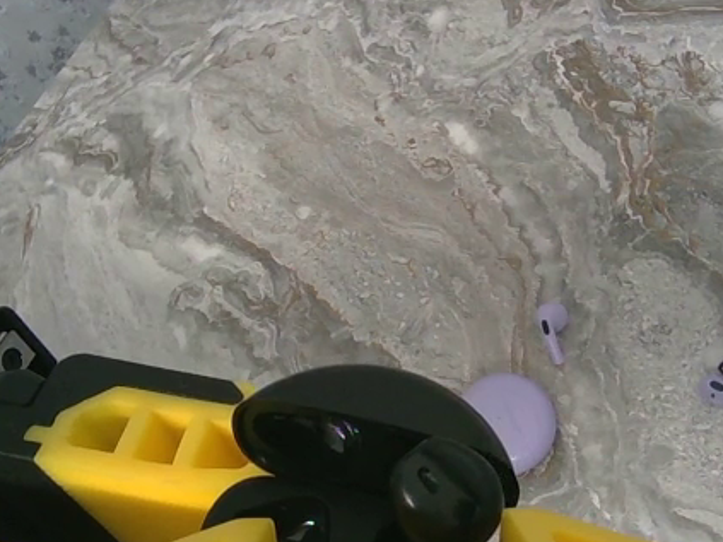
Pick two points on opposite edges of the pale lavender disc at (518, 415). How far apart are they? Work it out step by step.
Real span ≈ 4.6 cm
Edges: (491, 375), (547, 457)
Span in the image = √((547 − 491)² + (457 − 375)²) = 99 px
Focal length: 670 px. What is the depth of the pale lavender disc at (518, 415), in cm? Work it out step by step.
Distance from the camera = focal length × real span ÷ span in the image = 670 × 4.6 ÷ 99 = 31.1 cm
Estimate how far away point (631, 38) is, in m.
0.405
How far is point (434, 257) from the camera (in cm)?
39.4
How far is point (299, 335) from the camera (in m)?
0.406
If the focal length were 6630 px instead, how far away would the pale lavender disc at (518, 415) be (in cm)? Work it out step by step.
Distance from the camera = focal length × real span ÷ span in the image = 6630 × 4.6 ÷ 99 = 308.1 cm
